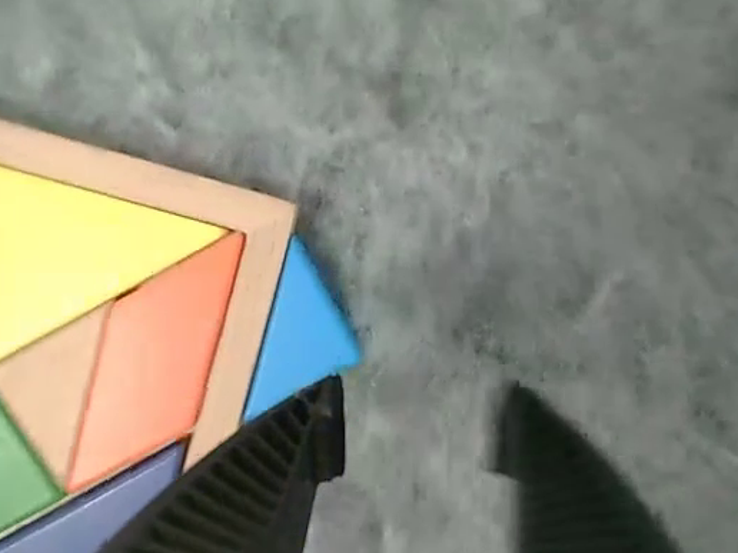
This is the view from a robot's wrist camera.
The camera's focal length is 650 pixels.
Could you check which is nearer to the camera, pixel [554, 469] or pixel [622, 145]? pixel [554, 469]
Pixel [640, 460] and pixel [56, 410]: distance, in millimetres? roughly 148 mm
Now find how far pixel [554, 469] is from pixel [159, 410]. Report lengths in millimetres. roughly 96 mm
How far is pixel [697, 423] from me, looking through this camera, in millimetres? roughly 170 mm
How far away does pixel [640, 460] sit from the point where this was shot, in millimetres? roughly 171 mm
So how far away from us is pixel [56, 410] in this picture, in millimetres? roughly 155 mm
